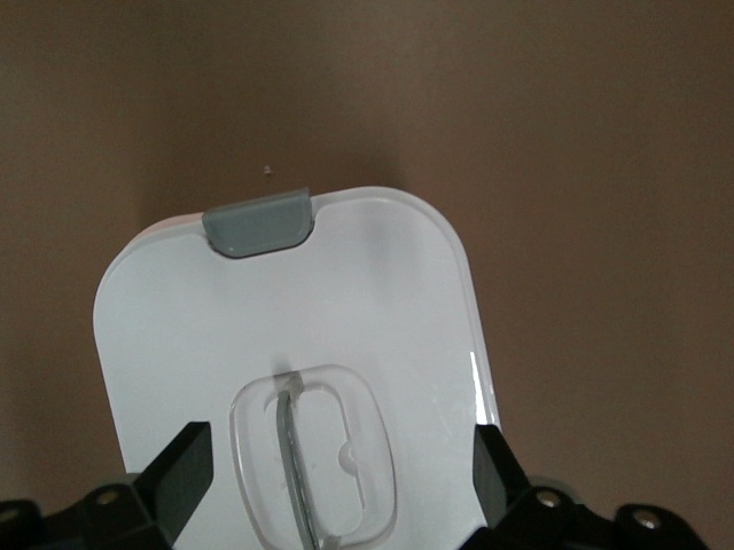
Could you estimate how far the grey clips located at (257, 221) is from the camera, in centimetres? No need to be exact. about 26 centimetres
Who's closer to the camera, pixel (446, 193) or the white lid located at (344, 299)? the white lid located at (344, 299)
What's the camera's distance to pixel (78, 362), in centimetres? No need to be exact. about 43 centimetres
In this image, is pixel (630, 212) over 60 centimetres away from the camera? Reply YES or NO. NO
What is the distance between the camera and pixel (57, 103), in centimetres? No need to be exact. about 41 centimetres
